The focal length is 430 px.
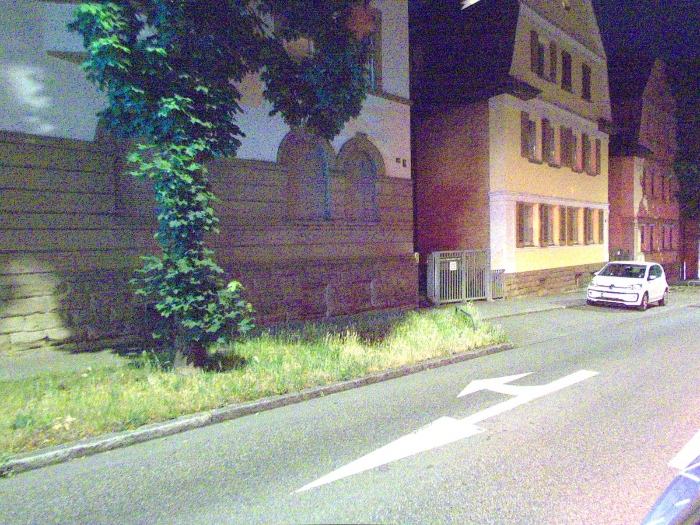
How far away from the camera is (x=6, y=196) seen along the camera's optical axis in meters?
5.92

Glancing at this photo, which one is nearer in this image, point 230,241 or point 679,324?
point 230,241

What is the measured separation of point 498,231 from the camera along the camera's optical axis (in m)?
15.0

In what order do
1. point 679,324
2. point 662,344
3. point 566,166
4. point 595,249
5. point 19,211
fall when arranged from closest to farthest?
point 19,211 → point 662,344 → point 679,324 → point 566,166 → point 595,249

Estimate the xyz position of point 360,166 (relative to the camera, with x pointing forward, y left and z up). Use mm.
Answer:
(10467, -244, 2235)

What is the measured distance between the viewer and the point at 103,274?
22.0ft

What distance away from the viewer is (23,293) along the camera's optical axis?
6.03 meters

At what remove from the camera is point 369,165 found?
10676 mm

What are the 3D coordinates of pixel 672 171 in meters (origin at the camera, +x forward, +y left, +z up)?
(27.40, -20.22, 5.48)

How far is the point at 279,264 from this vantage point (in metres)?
8.78

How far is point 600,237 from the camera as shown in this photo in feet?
65.7

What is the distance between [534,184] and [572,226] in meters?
3.37

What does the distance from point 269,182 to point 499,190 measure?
360 inches

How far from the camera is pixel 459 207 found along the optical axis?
16.1 meters

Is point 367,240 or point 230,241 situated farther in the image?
point 367,240

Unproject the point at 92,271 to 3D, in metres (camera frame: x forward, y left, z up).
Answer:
(6.65, 3.98, -0.12)

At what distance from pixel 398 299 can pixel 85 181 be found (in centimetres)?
720

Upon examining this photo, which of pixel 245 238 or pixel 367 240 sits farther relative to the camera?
pixel 367 240

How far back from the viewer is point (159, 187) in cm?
480

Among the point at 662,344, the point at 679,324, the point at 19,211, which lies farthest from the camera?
the point at 679,324

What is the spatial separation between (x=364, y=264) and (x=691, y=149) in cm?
2269

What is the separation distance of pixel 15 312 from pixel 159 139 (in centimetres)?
339

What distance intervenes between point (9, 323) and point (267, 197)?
4.54 meters
